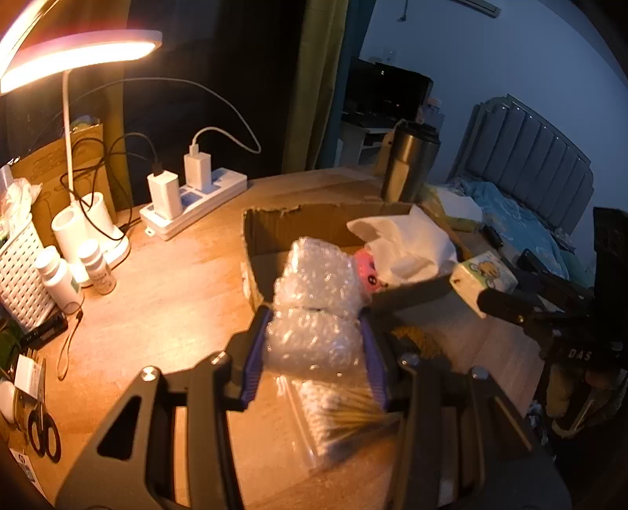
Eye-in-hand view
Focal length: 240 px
(1) Give me the difference in range between the power strip at 192,204 and the spot at 320,431, the first being farther. Tell me briefly.
Solution: Roughly 17.4 centimetres farther from the camera.
(2) I'd like to know the distance between the spot at 310,321 and the power strip at 192,204. Tell me briefly.
Solution: About 29.3 centimetres apart.
(3) Report the point-to-point distance between the spot at 501,282 and the spot at 442,191. Tell me briefly.
Solution: They're about 30.9 centimetres apart.
(4) How far does the spot at 310,321 lie from the point of view of this shot? Tell me briefly.
Solution: 10.3 centimetres from the camera.
(5) What's the range from the camera to the spot at 451,343? Tell me briefly.
Solution: About 23.8 centimetres.
(6) Estimate the distance from the camera to the spot at 341,404. Tell me briefly.
Solution: It's roughly 15.8 centimetres from the lens.
(7) Estimate the distance that separates the spot at 320,431 and the spot at 466,361. Tell me briefly.
Solution: I get 19.2 centimetres.
(8) Work out how far the spot at 501,282 is from the camera's viewpoint. Tell me briefly.
Solution: The camera is 15.0 centimetres from the spot at 501,282.
